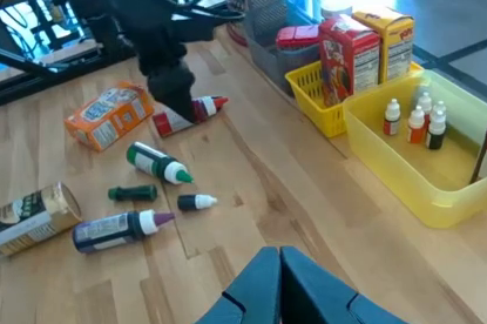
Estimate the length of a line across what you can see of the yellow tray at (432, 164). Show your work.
Actual size: about 13.7 cm
Opposite edges: (389, 187), (477, 99)
Size in pixels = sqrt((477 - 389)^2 + (187 - 99)^2) = 124 px
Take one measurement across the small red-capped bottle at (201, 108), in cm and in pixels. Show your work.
Actual size: about 11.9 cm
Opposite edges: (156, 127), (226, 99)
Size in pixels = sqrt((226 - 156)^2 + (127 - 99)^2) = 75 px
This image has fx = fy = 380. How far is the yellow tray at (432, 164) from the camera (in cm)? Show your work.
Depth = focal length * actual size / size in pixels = 380 * 13.7 / 124 = 42.0 cm
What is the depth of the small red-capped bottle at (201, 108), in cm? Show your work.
Depth = focal length * actual size / size in pixels = 380 * 11.9 / 75 = 60.3 cm
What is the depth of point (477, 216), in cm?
39.0
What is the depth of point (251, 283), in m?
0.080
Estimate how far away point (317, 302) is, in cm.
7.2
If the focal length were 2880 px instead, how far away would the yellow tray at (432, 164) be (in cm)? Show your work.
Depth = focal length * actual size / size in pixels = 2880 * 13.7 / 124 = 318.2 cm
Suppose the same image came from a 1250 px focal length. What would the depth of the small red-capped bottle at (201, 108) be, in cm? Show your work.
Depth = focal length * actual size / size in pixels = 1250 * 11.9 / 75 = 198.3 cm
